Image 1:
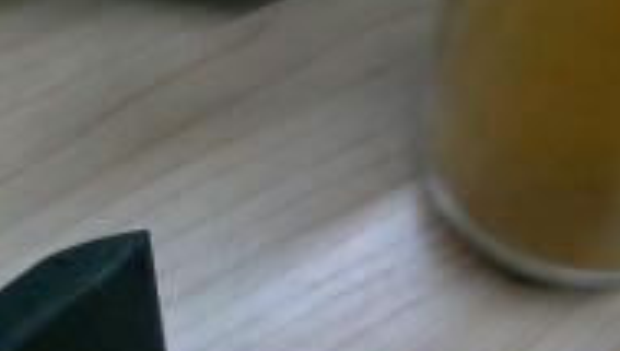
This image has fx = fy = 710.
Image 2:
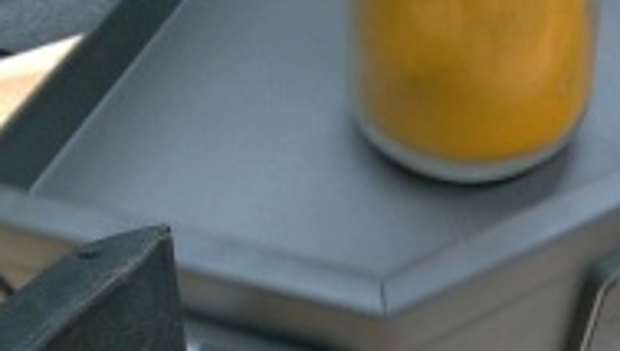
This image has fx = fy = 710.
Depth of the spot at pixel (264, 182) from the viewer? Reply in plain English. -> The spot at pixel (264, 182) has a depth from the camera of 0.21 m.
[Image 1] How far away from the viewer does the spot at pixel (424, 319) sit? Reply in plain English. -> The scene depth at the spot at pixel (424, 319) is 0.17 m.
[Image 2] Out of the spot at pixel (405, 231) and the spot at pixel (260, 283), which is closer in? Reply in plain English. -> Comparing how far the spot at pixel (405, 231) and the spot at pixel (260, 283) are from the camera, the nearer is the spot at pixel (260, 283).
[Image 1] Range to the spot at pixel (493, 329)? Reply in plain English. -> The range from the camera to the spot at pixel (493, 329) is 0.16 m.
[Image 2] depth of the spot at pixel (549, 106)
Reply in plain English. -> The depth of the spot at pixel (549, 106) is 0.18 m.
